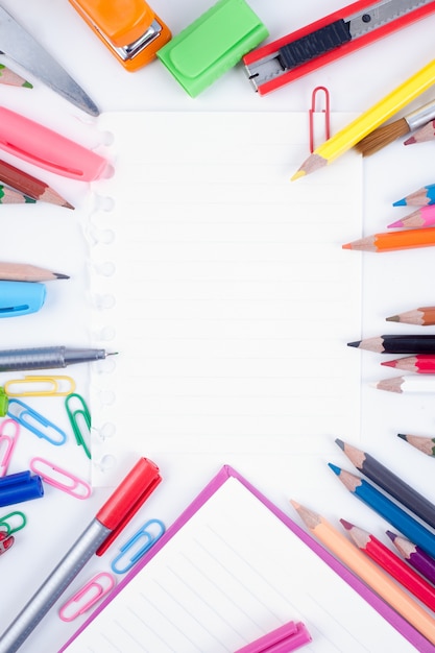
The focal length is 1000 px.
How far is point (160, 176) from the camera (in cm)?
40.7
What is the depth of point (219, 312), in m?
0.409
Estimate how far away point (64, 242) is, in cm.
41.1
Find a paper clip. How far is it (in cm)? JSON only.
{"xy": [322, 111], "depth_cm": 40.5}
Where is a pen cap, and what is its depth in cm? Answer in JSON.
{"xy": [127, 499], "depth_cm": 40.3}
